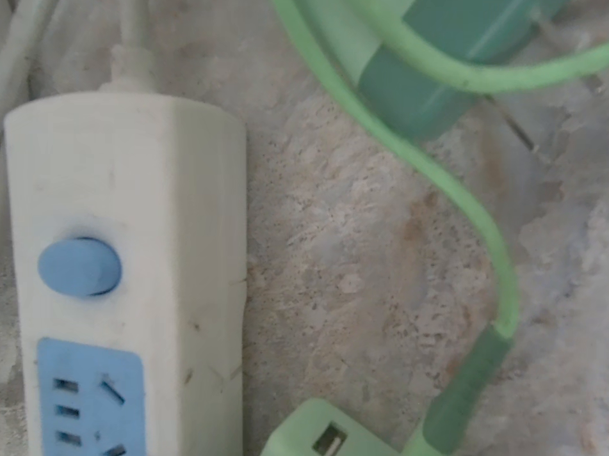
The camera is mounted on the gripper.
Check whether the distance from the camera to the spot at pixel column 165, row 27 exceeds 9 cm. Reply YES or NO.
YES.
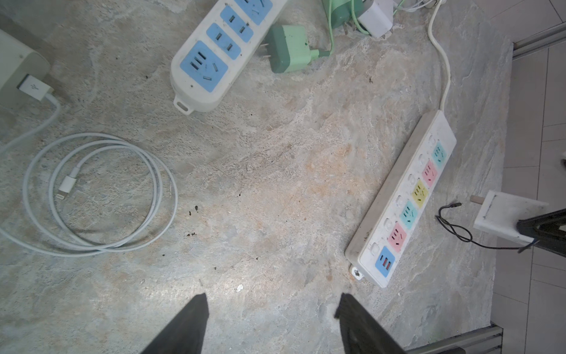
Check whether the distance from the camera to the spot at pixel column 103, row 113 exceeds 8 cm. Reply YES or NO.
YES.
